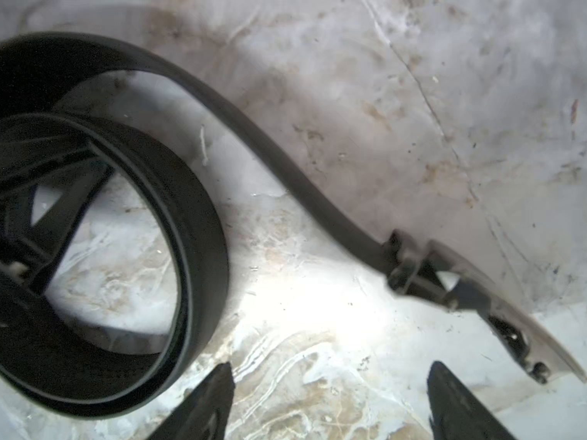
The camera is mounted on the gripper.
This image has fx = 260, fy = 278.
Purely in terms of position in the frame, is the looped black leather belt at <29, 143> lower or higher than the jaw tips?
Higher.
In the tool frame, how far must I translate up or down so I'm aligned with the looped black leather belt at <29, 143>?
Up by 71 mm.
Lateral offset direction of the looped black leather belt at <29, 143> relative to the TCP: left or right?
left
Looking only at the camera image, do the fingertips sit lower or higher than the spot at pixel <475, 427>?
Higher.
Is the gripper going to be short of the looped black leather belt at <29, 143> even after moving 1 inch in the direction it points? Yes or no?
Yes.
